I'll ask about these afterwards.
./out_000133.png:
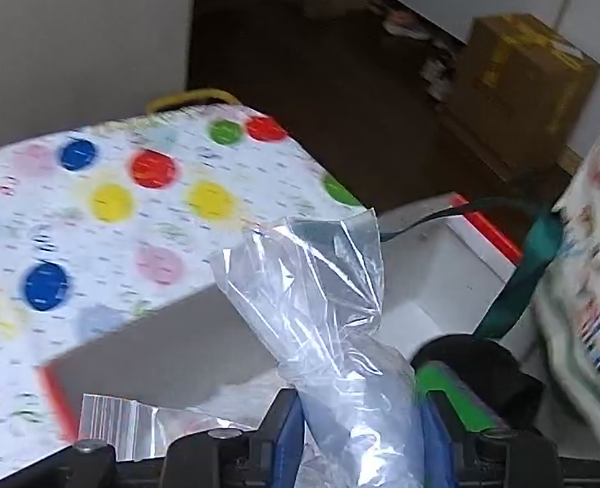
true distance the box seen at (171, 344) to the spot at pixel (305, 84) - 1.906 m
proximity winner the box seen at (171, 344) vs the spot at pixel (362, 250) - the spot at pixel (362, 250)
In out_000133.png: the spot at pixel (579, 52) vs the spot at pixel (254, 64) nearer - the spot at pixel (579, 52)
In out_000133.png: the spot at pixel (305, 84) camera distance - 2.117 m
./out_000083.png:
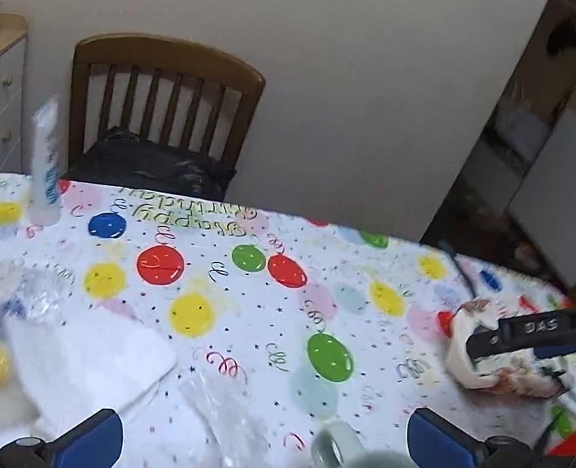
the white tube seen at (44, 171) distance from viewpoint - 0.354 m
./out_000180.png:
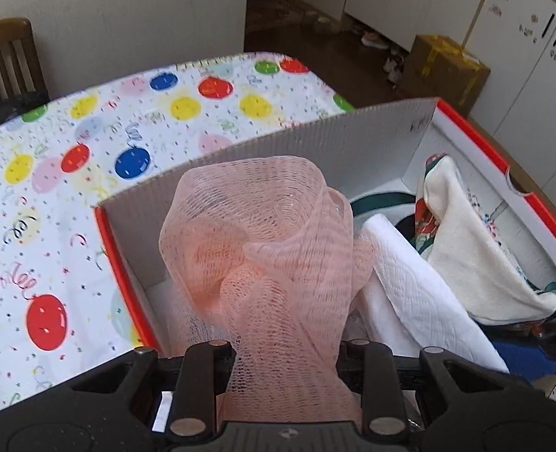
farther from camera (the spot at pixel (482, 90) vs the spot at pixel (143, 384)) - the spot at pixel (482, 90)
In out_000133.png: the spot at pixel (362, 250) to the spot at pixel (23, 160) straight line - 0.438 m
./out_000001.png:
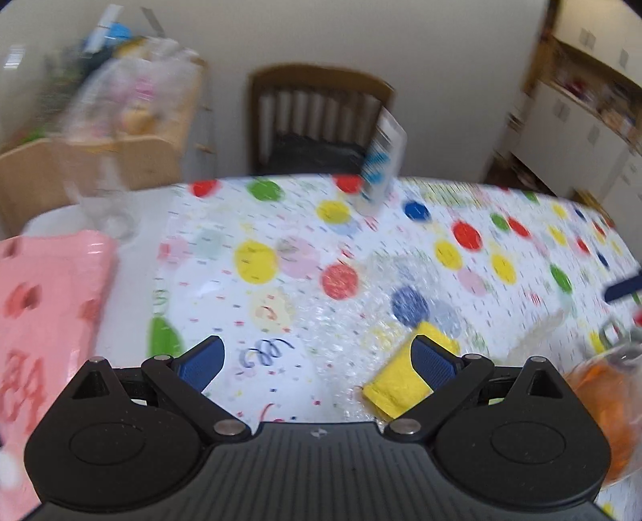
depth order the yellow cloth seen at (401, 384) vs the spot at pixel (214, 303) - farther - the spot at pixel (214, 303)
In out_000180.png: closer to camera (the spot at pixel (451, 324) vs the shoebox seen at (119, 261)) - the spot at pixel (451, 324)
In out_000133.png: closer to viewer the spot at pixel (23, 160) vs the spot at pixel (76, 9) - the spot at pixel (23, 160)
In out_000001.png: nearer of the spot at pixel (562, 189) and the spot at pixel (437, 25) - the spot at pixel (437, 25)
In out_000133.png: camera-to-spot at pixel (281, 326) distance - 0.157 m
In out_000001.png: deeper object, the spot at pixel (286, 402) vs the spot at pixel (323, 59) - the spot at pixel (323, 59)
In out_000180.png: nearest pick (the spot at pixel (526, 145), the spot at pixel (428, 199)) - the spot at pixel (428, 199)
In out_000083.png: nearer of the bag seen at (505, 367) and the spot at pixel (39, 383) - the spot at pixel (39, 383)
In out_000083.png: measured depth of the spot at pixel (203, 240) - 0.445 m
